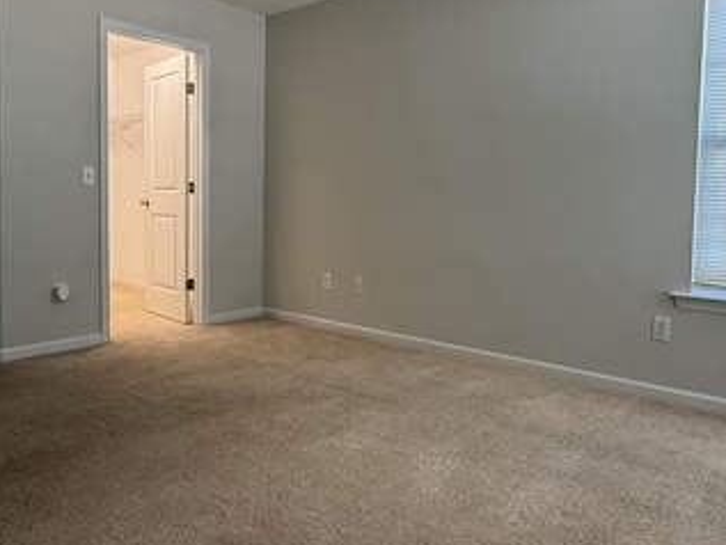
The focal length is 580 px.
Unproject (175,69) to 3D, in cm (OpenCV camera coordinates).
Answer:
(-154, -168, 460)

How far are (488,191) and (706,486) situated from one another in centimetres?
200

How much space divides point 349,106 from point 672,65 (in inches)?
86.4

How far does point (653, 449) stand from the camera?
252 centimetres

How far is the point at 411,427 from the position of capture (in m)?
2.71

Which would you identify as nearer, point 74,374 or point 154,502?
point 154,502

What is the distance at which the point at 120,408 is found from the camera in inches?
113

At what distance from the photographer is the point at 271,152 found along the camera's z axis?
487 centimetres

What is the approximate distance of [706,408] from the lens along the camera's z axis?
2964 millimetres

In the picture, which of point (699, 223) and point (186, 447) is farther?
point (699, 223)

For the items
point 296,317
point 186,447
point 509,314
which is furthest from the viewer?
point 296,317

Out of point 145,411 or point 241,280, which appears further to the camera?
point 241,280

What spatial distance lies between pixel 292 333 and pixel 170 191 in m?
1.62

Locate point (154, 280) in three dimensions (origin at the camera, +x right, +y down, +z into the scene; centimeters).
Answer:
(-185, 4, 513)

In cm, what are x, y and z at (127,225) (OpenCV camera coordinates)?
(-263, -55, 640)

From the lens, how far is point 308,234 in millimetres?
4679

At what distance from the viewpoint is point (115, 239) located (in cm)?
664

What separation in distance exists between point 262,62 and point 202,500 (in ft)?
12.4

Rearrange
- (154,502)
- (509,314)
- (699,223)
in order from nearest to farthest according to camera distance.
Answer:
(154,502) → (699,223) → (509,314)

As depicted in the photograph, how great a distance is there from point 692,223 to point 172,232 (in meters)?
3.81

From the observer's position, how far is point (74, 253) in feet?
12.6

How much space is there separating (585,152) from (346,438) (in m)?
2.04

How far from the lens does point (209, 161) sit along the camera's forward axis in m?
4.53
